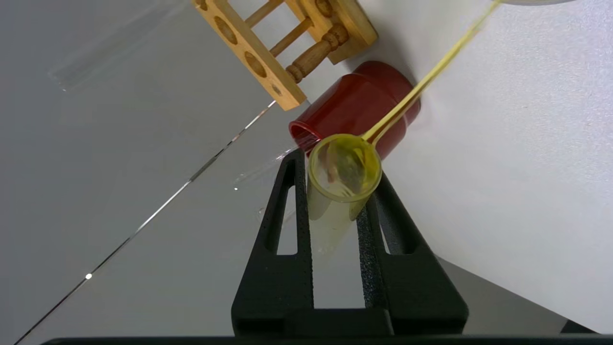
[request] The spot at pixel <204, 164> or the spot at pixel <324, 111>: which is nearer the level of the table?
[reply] the spot at pixel <324, 111>
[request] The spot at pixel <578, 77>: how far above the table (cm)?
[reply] 0.0cm
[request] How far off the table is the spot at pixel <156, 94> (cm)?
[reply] 14.9cm
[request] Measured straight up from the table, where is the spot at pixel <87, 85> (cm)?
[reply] 19.8cm
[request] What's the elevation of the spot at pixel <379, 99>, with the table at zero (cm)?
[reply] 3.2cm
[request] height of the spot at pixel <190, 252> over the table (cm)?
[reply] 26.9cm
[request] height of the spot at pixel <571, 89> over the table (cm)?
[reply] 0.0cm
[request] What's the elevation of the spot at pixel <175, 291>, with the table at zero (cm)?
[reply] 32.0cm
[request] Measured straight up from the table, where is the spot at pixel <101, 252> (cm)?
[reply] 33.8cm
